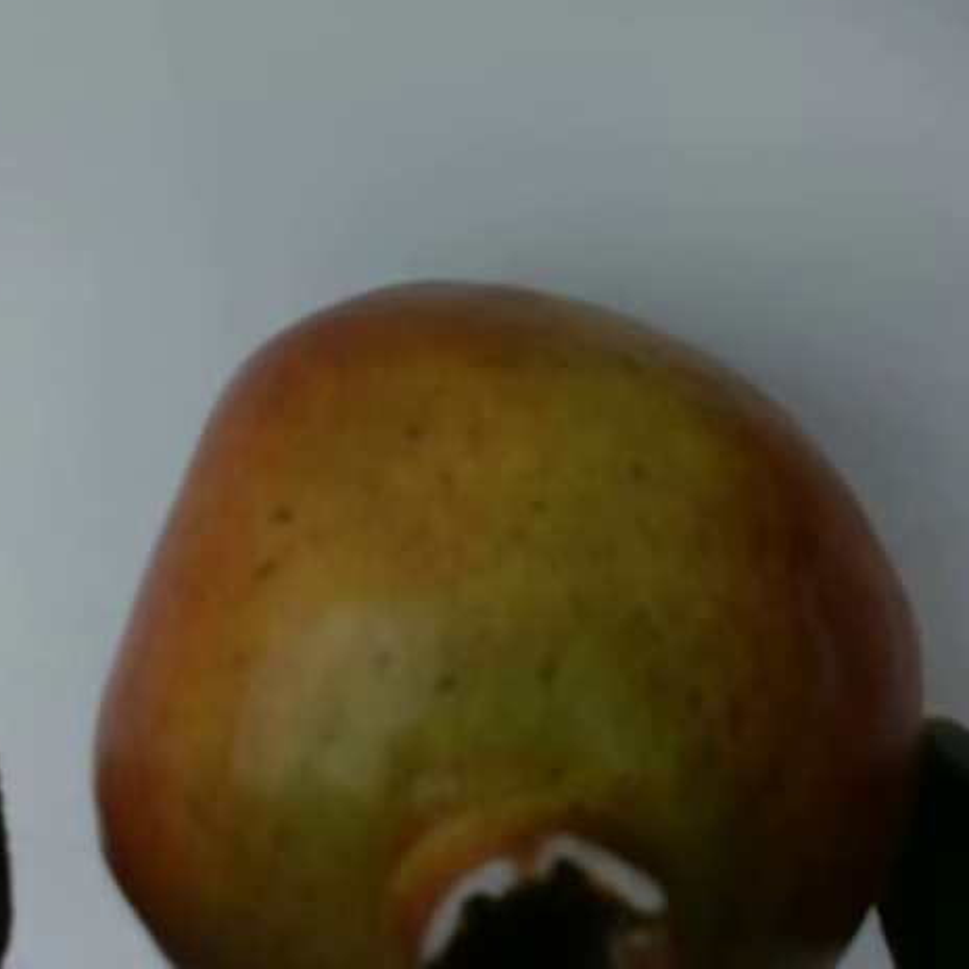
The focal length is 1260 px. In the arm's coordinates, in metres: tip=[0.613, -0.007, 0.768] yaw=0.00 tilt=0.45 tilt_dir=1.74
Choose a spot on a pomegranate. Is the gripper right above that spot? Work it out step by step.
Pomegranate: at (506, 635)
Spot straight below the gripper: (447, 800)
Gap right in the picture ~ 0.006 m
Gap up in the picture ~ 0.018 m
Picture right, in the arm's axes = (cos(yaw), sin(yaw)) = (cos(0.00), sin(0.00)) = (1.000, 0.000)
Picture up, in the arm's axes = (-sin(yaw), cos(yaw)) = (0.000, 1.000)
Move = gap right * picture right + gap up * picture up = 0.006 * (1.000, 0.000) + 0.018 * (0.000, 1.000) = (0.006, 0.018) m
Goal = tip + move = (0.613, -0.007) + (0.006, 0.018) = (0.619, 0.011) m
Length of the move = sqrt(0.006**2 + 0.018**2) = 0.019 m
Lined up (within 0.02 m)? 0.019 < 0.02, so yes
